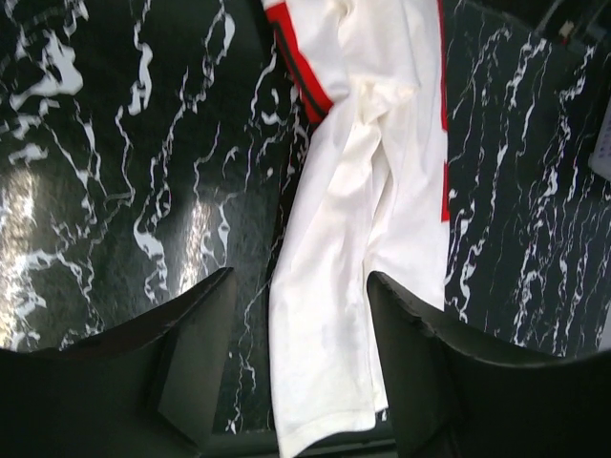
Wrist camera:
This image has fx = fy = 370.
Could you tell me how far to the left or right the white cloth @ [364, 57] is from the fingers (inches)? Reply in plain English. It's 2.1 in to the right.
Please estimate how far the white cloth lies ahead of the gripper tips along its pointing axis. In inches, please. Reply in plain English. Roughly 10.3 in.
